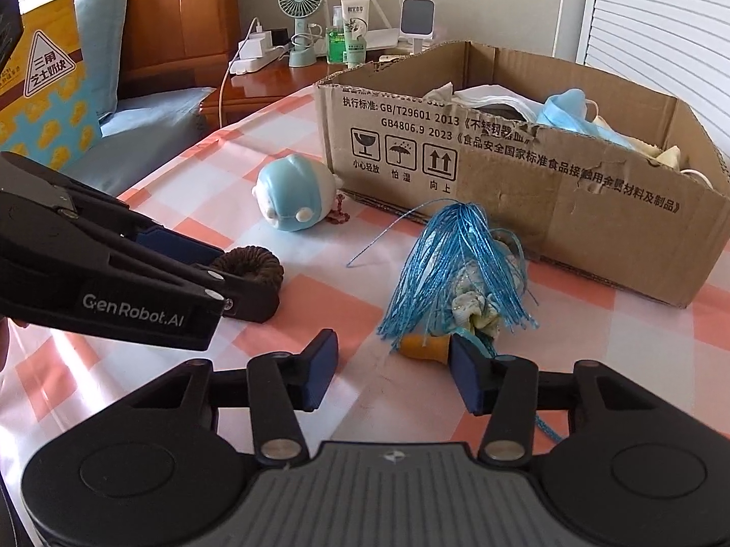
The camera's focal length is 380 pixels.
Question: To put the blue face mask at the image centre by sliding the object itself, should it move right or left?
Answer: left

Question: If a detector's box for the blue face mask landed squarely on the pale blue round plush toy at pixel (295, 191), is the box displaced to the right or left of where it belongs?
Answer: left

